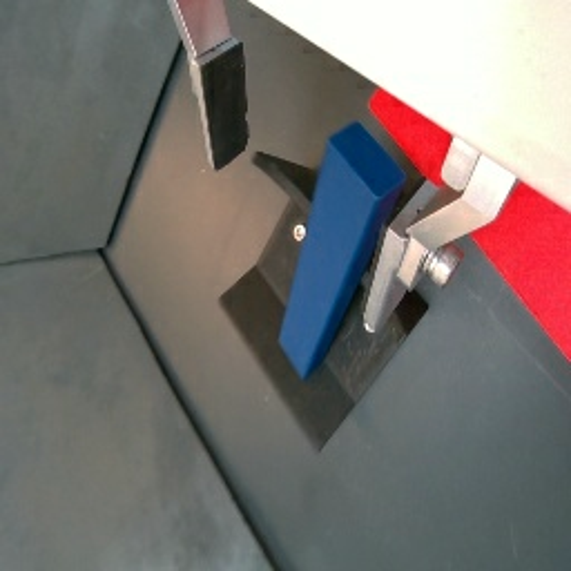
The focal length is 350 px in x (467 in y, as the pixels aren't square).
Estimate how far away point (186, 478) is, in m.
0.34
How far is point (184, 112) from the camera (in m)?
0.34
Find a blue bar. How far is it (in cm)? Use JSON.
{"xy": [360, 186], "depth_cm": 14.7}
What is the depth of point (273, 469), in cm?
31.8
